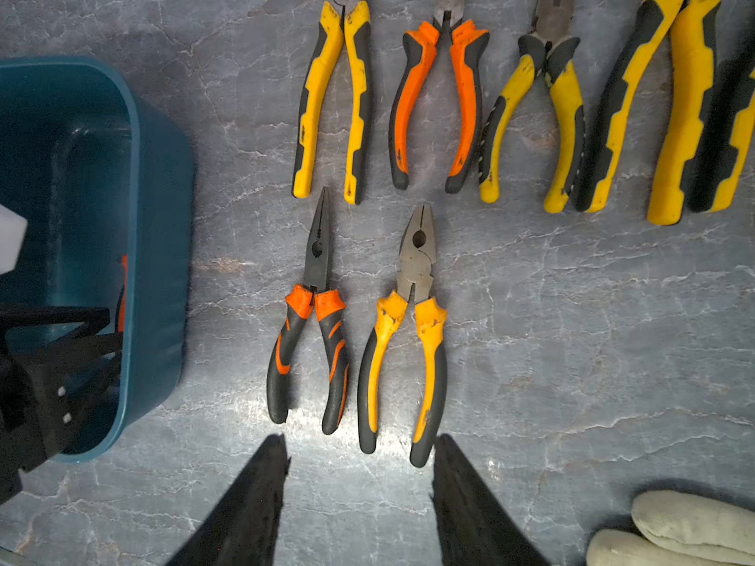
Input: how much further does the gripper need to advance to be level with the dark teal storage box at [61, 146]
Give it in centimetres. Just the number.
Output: 23.1
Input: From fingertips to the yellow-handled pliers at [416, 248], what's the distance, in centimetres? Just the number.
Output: 14.0
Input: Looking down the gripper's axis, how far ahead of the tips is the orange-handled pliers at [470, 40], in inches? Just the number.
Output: 6.7
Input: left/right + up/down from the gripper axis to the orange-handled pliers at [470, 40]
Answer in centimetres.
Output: right by 6.9 / up by 12.1
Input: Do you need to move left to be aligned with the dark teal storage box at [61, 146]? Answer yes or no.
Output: Yes.
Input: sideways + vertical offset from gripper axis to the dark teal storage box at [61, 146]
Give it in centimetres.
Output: left by 26.0 / up by 5.8
